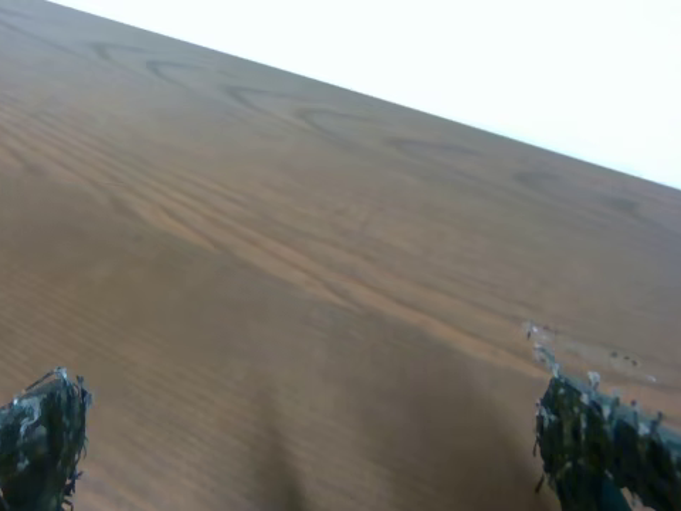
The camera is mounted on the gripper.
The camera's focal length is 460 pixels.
Prompt: The spot at pixel (362, 180): more than 0.6 meters from the lens or not?
Response: nope

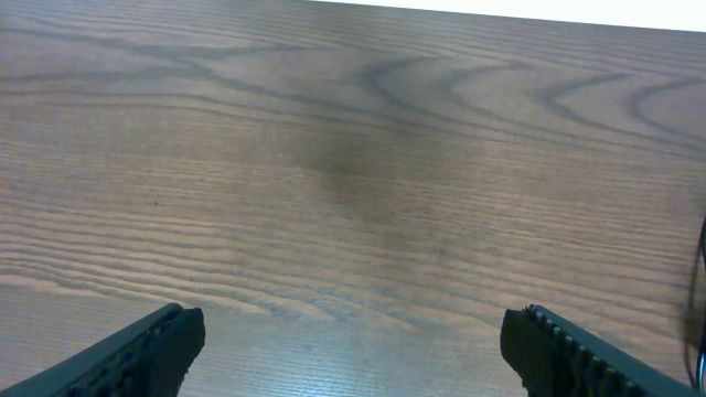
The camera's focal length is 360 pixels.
Prompt: The spot at pixel (196, 255): more than 0.6 meters from the lens or not?
Response: nope

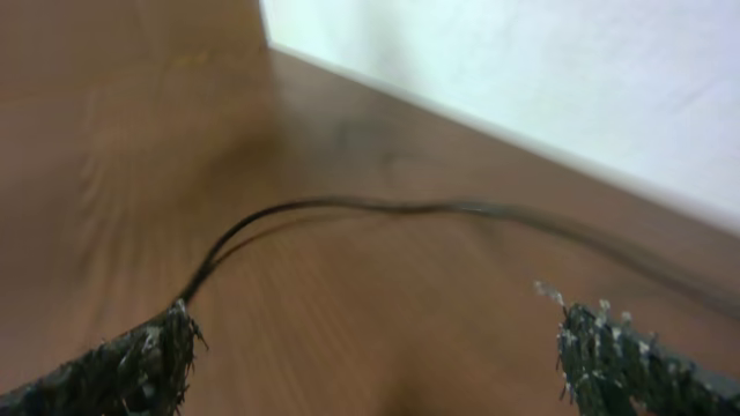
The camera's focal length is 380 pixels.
Prompt: The spot at pixel (108, 201): more than 0.6 meters from the lens or not?
Response: nope

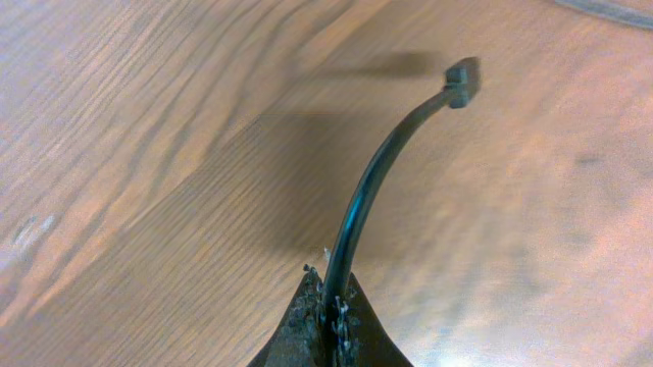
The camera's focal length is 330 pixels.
Prompt: The spot at pixel (530, 56): more than 0.1 meters from the lens or not?
Response: yep

